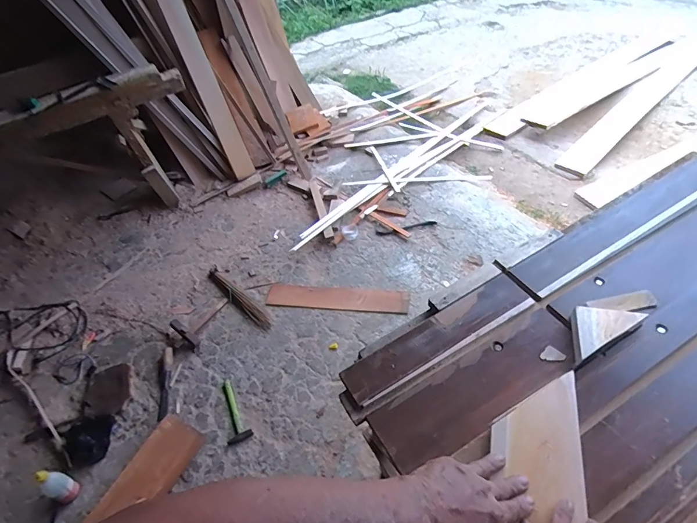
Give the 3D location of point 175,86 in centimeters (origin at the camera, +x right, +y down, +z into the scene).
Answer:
(-79.0, -79.5, 180.3)

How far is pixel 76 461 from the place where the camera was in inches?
53.01

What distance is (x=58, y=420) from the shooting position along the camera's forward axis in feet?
4.898

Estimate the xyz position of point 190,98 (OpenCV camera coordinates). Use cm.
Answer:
(-84.1, -86.9, 211.0)

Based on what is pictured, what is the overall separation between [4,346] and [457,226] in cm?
205.5

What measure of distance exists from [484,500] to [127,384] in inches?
60.64

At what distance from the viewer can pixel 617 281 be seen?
0.664 m

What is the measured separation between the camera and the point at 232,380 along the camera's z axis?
4.981 feet

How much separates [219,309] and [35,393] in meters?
0.771

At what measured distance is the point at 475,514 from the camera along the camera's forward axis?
385 millimetres

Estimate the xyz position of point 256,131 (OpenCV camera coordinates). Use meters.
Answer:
(-0.530, -0.748, 2.279)

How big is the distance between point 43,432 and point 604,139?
2.992 m

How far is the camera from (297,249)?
1895 millimetres

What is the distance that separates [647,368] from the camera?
56.7 cm

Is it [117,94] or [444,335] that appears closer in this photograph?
[444,335]

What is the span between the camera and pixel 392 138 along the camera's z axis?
2.442 m

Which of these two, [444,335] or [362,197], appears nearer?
[444,335]

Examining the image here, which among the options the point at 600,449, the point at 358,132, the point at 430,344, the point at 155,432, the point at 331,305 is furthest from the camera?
the point at 358,132

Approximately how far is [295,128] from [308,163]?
29.6 cm

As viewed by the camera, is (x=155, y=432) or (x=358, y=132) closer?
(x=155, y=432)

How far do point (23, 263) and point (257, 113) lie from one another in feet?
4.652

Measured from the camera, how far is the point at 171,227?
2.138 metres

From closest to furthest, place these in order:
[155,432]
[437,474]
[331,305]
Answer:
[437,474] → [155,432] → [331,305]
